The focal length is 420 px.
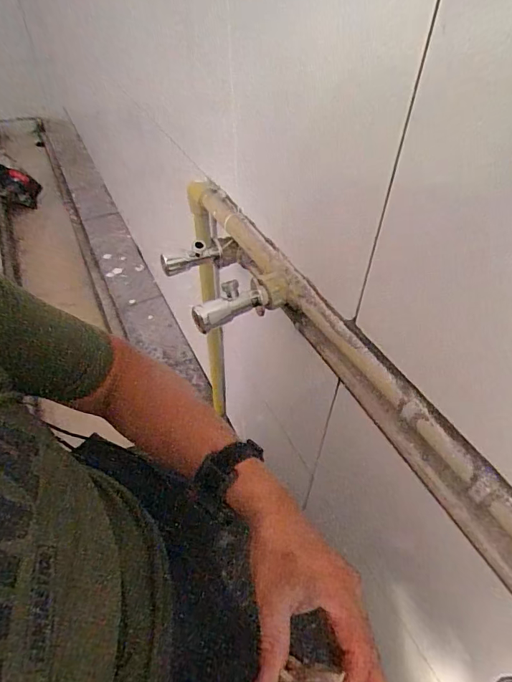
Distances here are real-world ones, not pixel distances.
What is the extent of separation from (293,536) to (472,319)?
1.094 feet

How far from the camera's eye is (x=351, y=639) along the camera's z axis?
0.925ft

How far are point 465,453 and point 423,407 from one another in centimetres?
4.7

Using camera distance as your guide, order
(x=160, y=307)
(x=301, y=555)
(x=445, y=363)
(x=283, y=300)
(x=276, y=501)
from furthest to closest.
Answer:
(x=160, y=307) > (x=445, y=363) > (x=283, y=300) > (x=276, y=501) > (x=301, y=555)

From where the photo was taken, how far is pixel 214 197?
2.032 feet

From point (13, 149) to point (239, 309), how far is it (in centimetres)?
258.8

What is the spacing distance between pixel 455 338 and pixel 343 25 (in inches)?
15.76

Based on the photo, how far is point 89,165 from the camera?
2294 mm

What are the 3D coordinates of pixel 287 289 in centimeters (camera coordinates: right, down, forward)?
(3.6, -5.8, 48.0)

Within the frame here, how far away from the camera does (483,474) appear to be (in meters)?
0.315

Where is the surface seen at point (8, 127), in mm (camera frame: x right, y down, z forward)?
(-1385, -1200, 2373)

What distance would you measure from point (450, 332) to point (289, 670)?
1.301 ft

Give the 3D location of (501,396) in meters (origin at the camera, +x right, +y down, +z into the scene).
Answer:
(0.294, 0.066, 0.507)

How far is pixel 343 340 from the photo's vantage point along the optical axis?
43.0 cm

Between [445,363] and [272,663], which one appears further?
[445,363]

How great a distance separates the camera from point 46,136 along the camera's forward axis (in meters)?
2.328

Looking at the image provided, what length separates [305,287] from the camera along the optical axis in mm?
475

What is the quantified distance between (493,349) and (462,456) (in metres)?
0.212

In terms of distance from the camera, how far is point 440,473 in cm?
35.8

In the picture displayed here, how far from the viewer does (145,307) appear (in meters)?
1.272

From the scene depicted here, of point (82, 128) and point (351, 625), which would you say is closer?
point (351, 625)

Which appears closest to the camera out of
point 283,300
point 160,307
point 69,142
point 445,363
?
point 283,300
